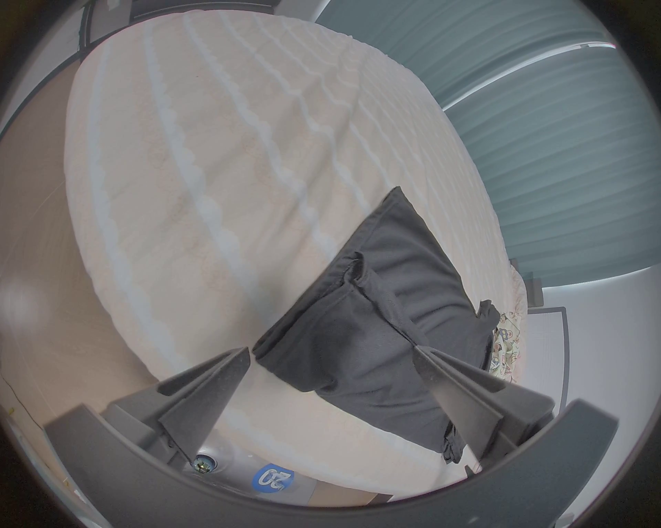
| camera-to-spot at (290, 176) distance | 6.0 in |
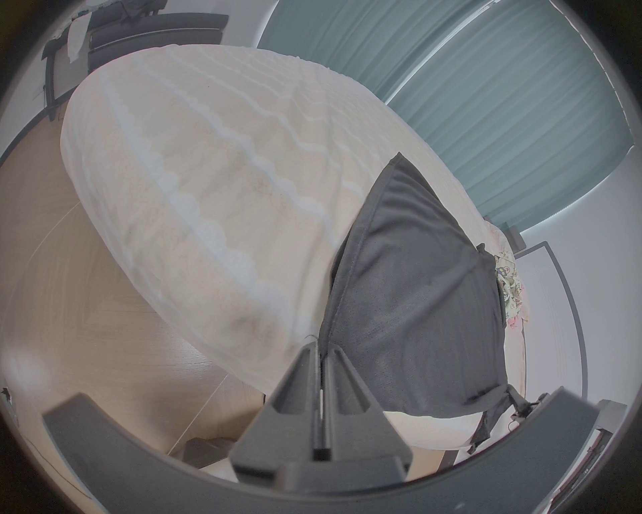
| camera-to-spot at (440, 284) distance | 7.7 in |
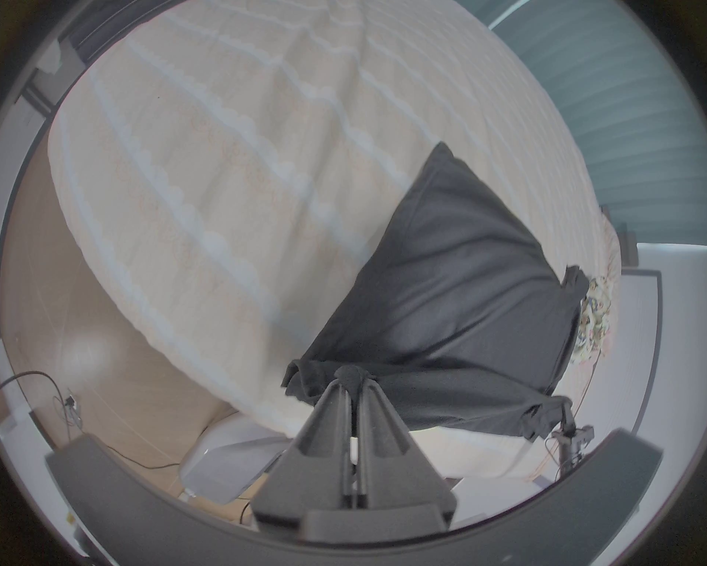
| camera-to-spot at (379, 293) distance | 5.9 in |
